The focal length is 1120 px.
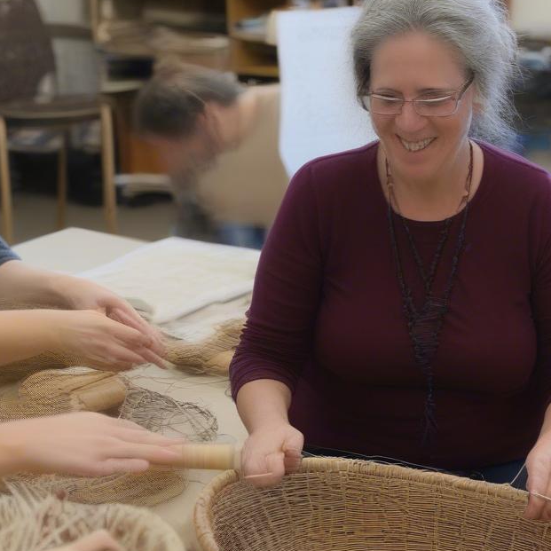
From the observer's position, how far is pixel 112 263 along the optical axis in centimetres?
249

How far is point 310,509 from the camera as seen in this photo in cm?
139

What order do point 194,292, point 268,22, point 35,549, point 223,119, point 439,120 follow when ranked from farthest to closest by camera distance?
point 268,22, point 223,119, point 194,292, point 439,120, point 35,549

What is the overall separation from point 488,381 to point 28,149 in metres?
4.01

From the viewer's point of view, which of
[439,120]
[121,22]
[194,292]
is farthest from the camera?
[121,22]

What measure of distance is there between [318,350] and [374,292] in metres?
0.12

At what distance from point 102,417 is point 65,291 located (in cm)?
69

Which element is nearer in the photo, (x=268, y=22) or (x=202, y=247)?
(x=202, y=247)

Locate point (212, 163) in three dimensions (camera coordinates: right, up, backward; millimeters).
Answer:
(-165, 292, -2946)

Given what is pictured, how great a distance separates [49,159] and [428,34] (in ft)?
14.8

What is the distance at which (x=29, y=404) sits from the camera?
5.54 ft

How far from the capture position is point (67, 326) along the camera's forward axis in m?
1.60

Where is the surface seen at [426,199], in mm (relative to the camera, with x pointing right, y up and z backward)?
(209, 106, -1564)

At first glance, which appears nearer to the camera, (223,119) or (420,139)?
(420,139)

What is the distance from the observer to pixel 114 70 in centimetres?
538

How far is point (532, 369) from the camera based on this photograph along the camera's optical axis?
5.14 feet

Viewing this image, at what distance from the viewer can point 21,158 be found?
5819mm

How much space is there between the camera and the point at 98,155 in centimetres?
563

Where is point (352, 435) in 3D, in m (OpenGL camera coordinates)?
(0.11, -0.23, -1.63)

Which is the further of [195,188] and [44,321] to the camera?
[195,188]

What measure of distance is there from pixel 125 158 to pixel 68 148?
0.29 metres

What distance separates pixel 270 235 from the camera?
162 cm

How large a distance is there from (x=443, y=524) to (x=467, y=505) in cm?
4
